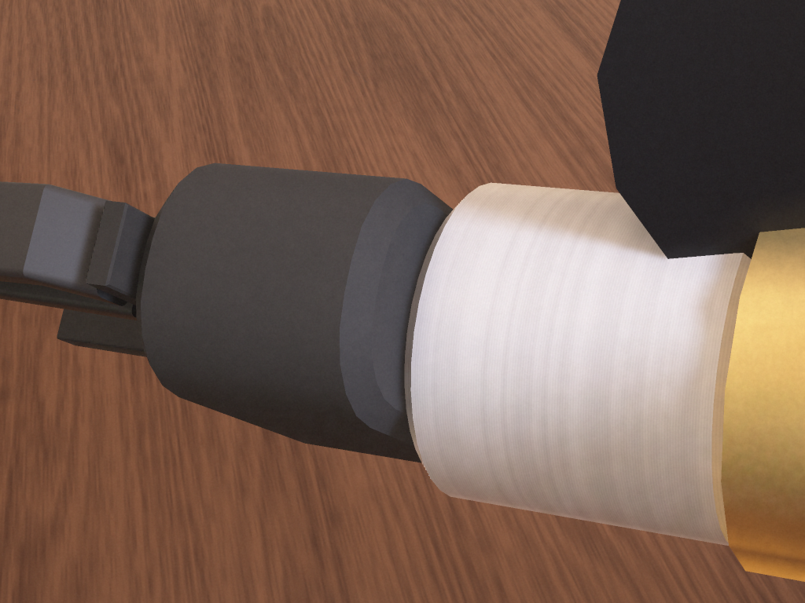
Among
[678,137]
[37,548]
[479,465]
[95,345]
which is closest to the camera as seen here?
[678,137]

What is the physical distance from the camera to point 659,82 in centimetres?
29.3

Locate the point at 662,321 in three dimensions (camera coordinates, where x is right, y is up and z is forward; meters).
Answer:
(0.049, -0.004, 0.303)

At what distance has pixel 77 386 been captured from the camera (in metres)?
0.741

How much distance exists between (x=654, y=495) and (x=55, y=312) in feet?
1.775

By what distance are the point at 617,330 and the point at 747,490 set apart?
3.8cm

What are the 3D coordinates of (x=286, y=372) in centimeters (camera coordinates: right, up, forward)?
(-2.3, -1.4, 32.1)

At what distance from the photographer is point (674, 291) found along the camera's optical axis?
30.5 centimetres

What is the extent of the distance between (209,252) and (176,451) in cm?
37.8

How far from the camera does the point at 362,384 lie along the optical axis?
1.041 feet

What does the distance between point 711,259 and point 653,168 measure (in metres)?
0.021

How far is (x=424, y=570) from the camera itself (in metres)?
0.620

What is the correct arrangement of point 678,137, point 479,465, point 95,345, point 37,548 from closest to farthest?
point 678,137, point 479,465, point 95,345, point 37,548

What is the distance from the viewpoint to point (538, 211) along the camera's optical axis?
1.081 feet

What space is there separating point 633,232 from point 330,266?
6.0 cm

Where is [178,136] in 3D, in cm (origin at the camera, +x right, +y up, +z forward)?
(-14.1, 10.4, 100.5)

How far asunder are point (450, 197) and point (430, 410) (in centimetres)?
60.3

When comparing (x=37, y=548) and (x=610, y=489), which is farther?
(x=37, y=548)

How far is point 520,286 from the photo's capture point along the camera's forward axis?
12.49 inches

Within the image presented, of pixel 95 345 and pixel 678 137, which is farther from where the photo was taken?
pixel 95 345

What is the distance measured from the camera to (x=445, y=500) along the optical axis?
66.1cm

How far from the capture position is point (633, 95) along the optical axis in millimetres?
295
